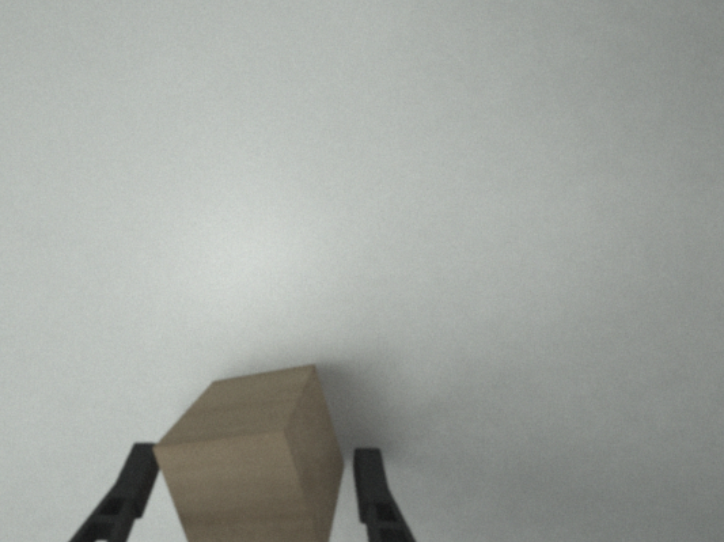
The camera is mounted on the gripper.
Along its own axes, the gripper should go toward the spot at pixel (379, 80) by 3.1cm right and 9.8cm up.
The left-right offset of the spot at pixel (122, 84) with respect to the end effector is 3.7cm left.
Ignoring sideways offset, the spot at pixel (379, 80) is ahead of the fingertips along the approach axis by 2.1cm.
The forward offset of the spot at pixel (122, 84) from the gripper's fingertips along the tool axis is 3.7cm.
